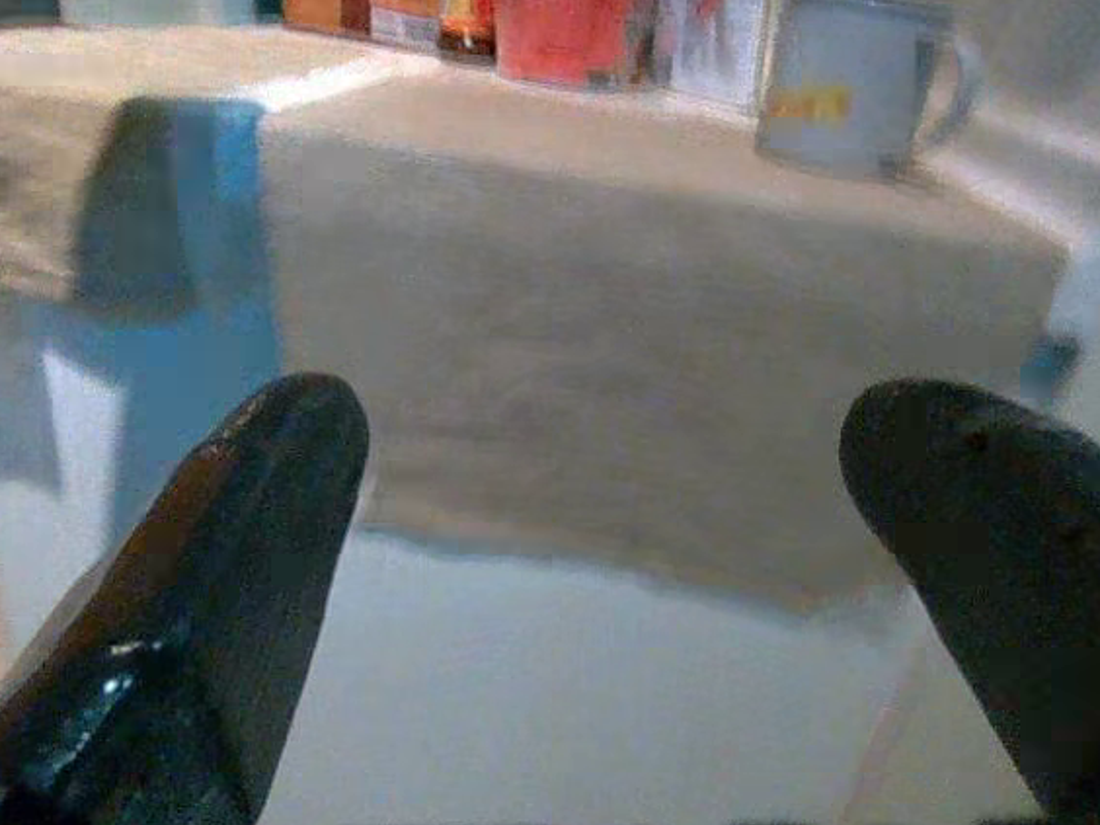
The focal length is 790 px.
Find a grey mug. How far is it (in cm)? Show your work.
Position in the image: (853, 77)
Opposite edges: (774, 64), (971, 107)
Size in the image = √((971 - 774)² + (107 - 64)²) = 202 px
Physical size ≈ 8.3 cm
Depth = focal length · physical size / size in the image = 790 · 8.3 / 202 = 32.5 cm
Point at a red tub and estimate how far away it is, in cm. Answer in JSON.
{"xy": [562, 16], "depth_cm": 51.2}
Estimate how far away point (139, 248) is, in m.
0.332
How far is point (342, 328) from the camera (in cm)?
33.4
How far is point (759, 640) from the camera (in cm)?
37.3
